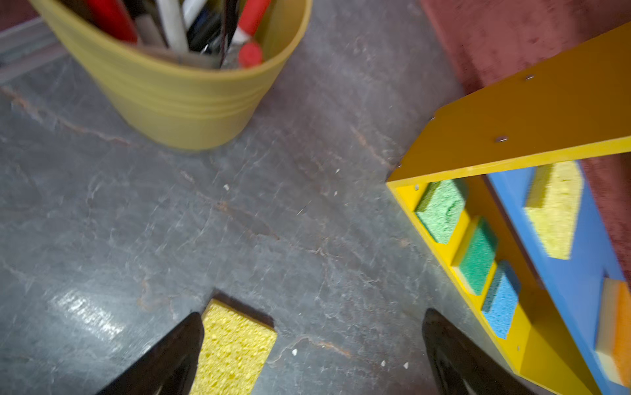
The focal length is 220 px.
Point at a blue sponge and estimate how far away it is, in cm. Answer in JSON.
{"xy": [502, 297], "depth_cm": 42.7}
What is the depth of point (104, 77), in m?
0.095
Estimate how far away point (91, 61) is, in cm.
8.6
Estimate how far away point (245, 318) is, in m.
0.219
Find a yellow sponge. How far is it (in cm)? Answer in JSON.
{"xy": [240, 340], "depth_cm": 21.5}
